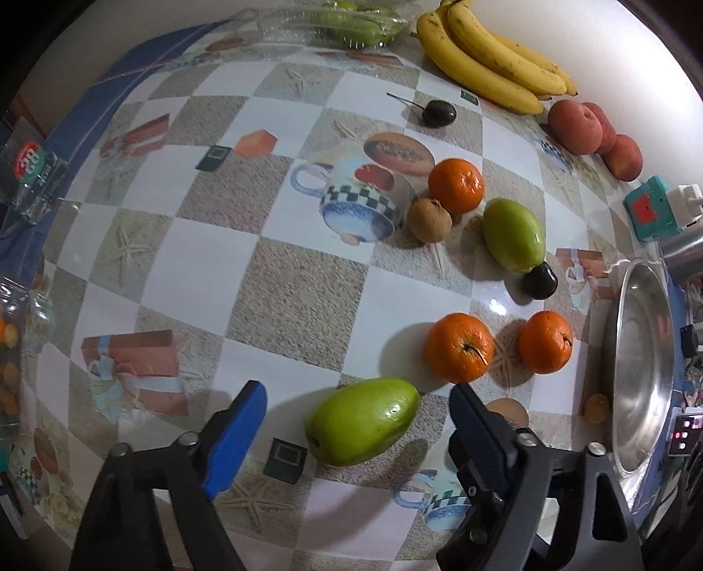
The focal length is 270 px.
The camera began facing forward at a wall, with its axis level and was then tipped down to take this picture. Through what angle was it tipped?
74 degrees
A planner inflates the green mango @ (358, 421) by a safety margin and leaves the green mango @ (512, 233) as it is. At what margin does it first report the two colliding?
90 millimeters
